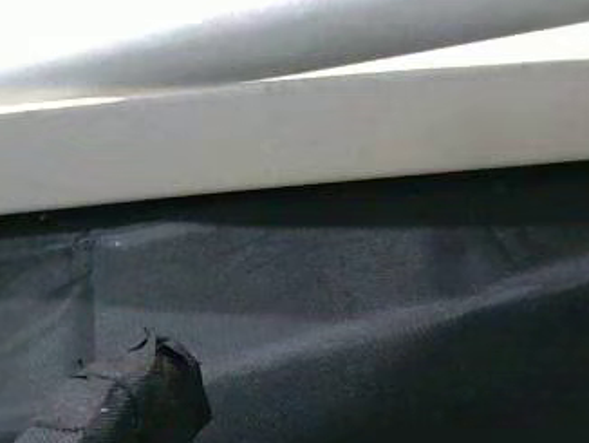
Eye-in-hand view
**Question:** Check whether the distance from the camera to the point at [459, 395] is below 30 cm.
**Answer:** yes

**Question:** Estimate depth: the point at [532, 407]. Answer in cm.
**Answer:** 17.5 cm

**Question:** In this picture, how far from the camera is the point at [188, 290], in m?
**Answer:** 0.197 m

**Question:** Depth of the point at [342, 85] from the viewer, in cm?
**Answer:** 21.0 cm

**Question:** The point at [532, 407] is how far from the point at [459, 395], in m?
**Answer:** 0.020 m

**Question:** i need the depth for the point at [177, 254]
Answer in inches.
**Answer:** 8.3 in

